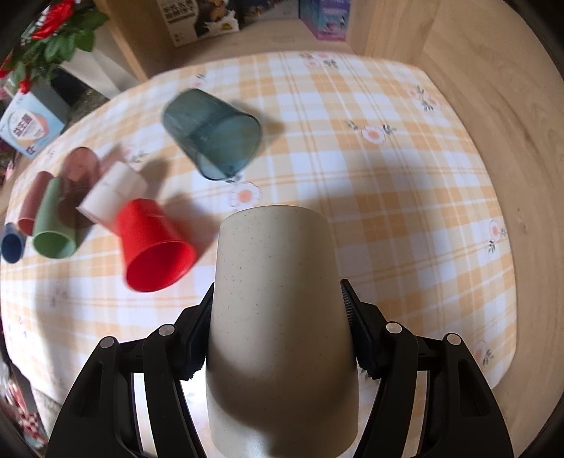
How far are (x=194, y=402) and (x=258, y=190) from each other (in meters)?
0.223

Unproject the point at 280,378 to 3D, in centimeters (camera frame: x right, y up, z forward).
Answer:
(0.1, -4.9, 6.3)

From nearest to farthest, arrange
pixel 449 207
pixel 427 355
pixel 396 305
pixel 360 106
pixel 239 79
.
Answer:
1. pixel 427 355
2. pixel 396 305
3. pixel 449 207
4. pixel 360 106
5. pixel 239 79

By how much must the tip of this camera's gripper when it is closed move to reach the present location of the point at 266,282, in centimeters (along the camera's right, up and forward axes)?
(-0.6, 1.8, -4.9)

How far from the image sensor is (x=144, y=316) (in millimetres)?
178

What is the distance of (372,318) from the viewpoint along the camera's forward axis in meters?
0.082

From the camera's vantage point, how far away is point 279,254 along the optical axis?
85mm

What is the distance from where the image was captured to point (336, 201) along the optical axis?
0.659 ft

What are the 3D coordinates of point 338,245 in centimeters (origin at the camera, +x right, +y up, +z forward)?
(5.4, -1.0, 19.0)

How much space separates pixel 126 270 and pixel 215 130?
0.416ft

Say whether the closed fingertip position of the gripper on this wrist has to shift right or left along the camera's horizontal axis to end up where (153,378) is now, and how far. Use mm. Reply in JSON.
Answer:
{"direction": "left", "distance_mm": 40}

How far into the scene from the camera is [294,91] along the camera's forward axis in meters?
0.246

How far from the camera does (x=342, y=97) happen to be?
9.48 inches

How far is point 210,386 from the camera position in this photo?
0.071 metres

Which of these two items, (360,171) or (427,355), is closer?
(427,355)

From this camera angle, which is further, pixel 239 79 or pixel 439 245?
pixel 239 79

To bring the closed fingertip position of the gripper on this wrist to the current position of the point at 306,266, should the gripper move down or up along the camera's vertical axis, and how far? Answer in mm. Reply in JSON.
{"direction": "up", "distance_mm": 24}

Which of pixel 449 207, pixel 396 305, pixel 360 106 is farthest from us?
pixel 360 106

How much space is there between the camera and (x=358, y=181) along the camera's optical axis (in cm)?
20.6

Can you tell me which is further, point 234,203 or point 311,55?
point 311,55

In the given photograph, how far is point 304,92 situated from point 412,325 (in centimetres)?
30.3

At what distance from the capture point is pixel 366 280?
18.0 centimetres

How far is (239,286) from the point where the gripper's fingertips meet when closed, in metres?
0.052

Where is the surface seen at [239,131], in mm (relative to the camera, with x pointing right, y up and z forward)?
(-33, 89, 172)

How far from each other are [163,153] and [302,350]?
0.852ft

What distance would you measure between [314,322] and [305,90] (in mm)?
284

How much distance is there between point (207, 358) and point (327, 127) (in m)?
0.246
